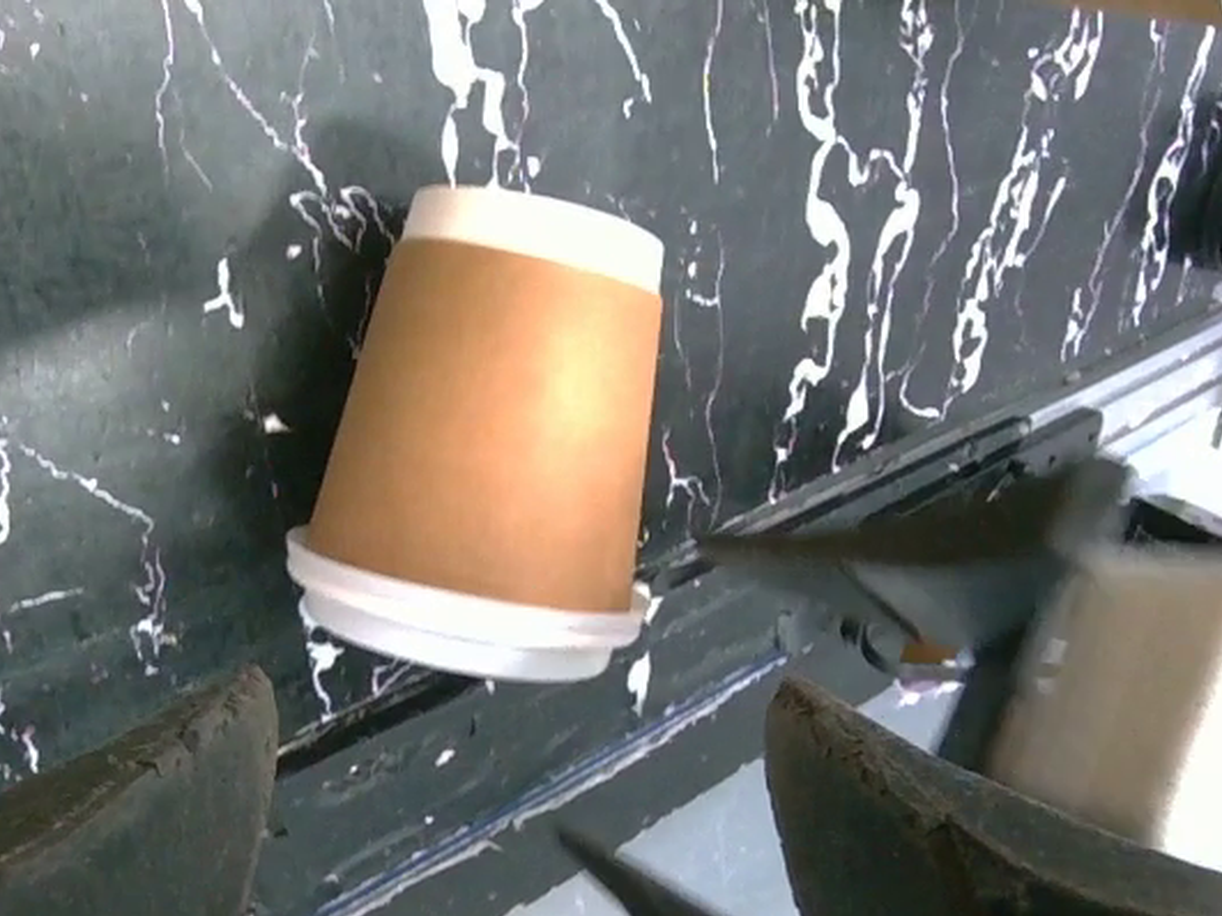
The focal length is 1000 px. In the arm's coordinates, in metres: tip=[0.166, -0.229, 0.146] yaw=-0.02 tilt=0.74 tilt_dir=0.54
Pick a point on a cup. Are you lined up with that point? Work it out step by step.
Cup: pixel (466, 546)
Where the gripper would land, going straight down: (188, 425)
Offset right in the image ≈ 0.030 m
Offset up in the image ≈ -0.011 m
Image right, in the arm's axes = (cos(yaw), sin(yaw)) = (cos(-0.02), sin(-0.02)) = (1.000, -0.020)
Image up, in the arm's axes = (-sin(yaw), cos(yaw)) = (0.020, 1.000)
Move = offset right * image right + offset up * image up = 0.030 * (1.000, -0.020) + (-0.011) * (0.020, 1.000) = (0.030, -0.012) m
Goal = tip + move = (0.166, -0.229) + (0.030, -0.012) = (0.196, -0.241) m
Length of the move = sqrt(0.030^2 + (-0.012)^2) = 0.032 m
Lined up (within 0.02 m)? 0.032 >= 0.02, so no
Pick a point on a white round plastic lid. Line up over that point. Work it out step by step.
White round plastic lid: pixel (452, 631)
Where the gripper would land, going straight down: (188, 425)
Offset right in the image ≈ 0.023 m
Offset up in the image ≈ -0.028 m
Image right, in the arm's axes = (cos(yaw), sin(yaw)) = (cos(-0.02), sin(-0.02)) = (1.000, -0.020)
Image up, in the arm's axes = (-sin(yaw), cos(yaw)) = (0.020, 1.000)
Move = offset right * image right + offset up * image up = 0.023 * (1.000, -0.020) + (-0.028) * (0.020, 1.000) = (0.022, -0.028) m
Goal = tip + move = (0.166, -0.229) + (0.022, -0.028) = (0.188, -0.257) m
Length of the move = sqrt(0.022^2 + (-0.028)^2) = 0.036 m
Lined up before moving (within 0.02 m)? 0.036 >= 0.02, so no
